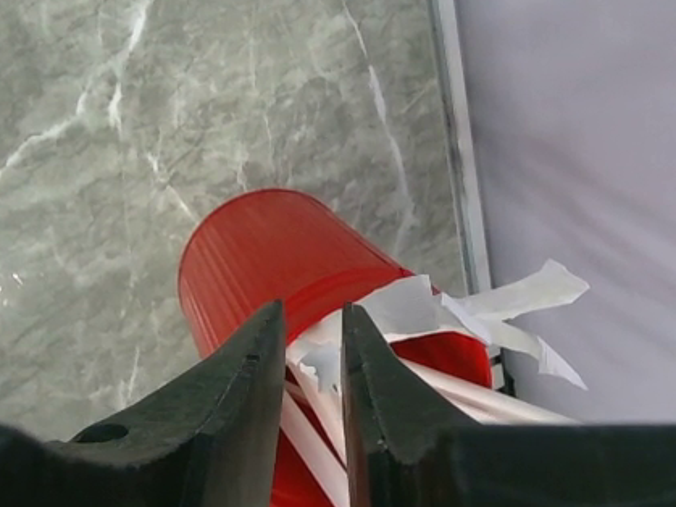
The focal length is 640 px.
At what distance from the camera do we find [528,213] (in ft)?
1.348

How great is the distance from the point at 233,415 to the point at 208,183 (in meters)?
0.266

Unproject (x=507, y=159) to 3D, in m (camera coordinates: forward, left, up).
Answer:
(0.411, -0.110, 0.061)

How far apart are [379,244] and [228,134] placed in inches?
4.61

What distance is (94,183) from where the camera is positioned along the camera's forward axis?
0.322 meters

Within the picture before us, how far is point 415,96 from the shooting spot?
0.371 metres

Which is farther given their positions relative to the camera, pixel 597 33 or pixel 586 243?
pixel 586 243

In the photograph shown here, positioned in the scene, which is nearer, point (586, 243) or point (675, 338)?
point (675, 338)

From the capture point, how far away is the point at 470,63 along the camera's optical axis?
40.9cm

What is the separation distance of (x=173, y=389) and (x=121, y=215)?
0.845 ft

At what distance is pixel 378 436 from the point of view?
2.99 inches

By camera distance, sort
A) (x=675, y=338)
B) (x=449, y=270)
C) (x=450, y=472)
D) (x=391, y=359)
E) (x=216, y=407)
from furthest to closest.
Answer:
(x=449, y=270) > (x=675, y=338) > (x=391, y=359) > (x=216, y=407) > (x=450, y=472)

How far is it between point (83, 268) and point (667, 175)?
0.963 ft

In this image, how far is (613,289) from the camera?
0.358m

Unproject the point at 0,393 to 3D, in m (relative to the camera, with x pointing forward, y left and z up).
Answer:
(0.339, 0.181, -0.075)

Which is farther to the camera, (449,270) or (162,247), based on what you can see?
(449,270)

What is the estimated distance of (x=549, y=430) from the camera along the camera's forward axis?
0.113 ft

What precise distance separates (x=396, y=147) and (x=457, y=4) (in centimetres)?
10.4

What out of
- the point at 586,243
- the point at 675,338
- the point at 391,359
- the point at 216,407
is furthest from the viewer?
the point at 586,243

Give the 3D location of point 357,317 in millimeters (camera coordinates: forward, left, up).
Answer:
(137, -4, -14)

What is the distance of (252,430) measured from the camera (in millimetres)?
111

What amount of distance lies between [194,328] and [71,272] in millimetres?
73

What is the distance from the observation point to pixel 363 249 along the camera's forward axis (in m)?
0.277
